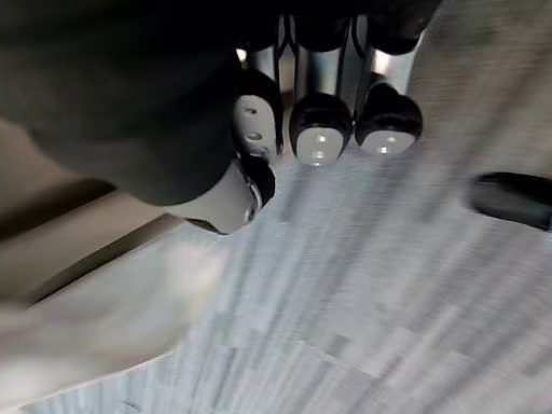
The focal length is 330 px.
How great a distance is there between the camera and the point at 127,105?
0.073 meters

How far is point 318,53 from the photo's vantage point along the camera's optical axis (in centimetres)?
10.2

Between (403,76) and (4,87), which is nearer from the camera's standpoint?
(4,87)

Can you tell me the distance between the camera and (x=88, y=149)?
78 millimetres

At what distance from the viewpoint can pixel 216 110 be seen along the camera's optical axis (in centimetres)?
12.2

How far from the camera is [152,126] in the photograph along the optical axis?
3.69 inches

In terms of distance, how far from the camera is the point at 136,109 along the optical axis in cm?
7.6

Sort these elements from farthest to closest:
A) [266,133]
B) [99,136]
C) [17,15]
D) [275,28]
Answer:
1. [266,133]
2. [275,28]
3. [99,136]
4. [17,15]

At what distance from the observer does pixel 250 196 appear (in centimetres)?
17.8

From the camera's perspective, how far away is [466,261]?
58.5cm

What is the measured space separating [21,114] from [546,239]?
0.678 metres

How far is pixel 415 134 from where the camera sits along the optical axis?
10.6 centimetres

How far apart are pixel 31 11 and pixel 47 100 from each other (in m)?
0.016

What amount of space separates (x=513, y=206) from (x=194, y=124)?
1.764ft

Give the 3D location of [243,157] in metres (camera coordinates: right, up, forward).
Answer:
(-0.018, 0.027, 0.182)

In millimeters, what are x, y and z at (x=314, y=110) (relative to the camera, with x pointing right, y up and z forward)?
(13, 33, 111)

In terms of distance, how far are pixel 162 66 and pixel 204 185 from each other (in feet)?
0.238

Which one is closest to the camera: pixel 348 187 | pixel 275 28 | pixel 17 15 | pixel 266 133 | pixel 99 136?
pixel 17 15

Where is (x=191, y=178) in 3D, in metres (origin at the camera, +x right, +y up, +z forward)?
(-0.036, 0.012, 0.142)

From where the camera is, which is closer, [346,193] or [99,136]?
[99,136]

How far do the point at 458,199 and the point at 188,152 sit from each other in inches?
20.49

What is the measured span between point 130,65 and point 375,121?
0.073 metres

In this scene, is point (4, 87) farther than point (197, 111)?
No
